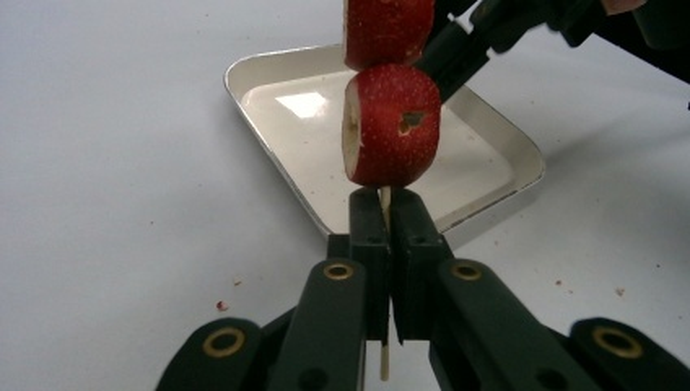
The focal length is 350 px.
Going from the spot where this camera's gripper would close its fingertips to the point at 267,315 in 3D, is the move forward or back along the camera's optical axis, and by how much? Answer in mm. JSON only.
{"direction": "forward", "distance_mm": 19}

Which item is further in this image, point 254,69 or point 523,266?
point 254,69

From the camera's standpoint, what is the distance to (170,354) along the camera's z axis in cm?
11.8

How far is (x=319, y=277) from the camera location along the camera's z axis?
6.7cm

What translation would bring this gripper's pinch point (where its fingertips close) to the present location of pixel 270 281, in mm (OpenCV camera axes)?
(-39, 27, 28)

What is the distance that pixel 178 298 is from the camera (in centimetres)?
13.0

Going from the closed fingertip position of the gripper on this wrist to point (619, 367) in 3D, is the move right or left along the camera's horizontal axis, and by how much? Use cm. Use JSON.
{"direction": "right", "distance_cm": 2.9}

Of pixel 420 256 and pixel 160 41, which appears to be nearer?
pixel 420 256

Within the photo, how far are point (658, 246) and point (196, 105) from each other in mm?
278

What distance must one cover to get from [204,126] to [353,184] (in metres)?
0.088

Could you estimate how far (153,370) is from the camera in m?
0.114

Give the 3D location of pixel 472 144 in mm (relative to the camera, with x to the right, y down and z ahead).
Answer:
(81, -33, 226)

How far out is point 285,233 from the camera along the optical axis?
15.8 cm

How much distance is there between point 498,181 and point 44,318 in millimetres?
217

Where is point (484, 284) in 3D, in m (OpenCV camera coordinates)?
(0.025, 0.016, 0.064)

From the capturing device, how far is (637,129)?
292 millimetres

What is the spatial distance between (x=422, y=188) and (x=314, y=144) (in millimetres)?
63

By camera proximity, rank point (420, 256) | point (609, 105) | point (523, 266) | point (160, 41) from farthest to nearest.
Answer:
point (609, 105) → point (160, 41) → point (523, 266) → point (420, 256)

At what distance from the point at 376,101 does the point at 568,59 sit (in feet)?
1.236

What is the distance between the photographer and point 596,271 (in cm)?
18.1

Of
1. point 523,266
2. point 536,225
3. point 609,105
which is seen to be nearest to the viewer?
point 523,266

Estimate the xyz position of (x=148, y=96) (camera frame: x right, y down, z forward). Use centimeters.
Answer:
(-11.0, -5.5, 19.7)

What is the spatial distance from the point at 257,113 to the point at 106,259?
108 mm

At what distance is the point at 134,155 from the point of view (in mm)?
168

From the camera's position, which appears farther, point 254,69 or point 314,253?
point 254,69

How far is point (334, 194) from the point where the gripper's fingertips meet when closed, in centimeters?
6.3

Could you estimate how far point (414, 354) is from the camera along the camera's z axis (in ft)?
0.428
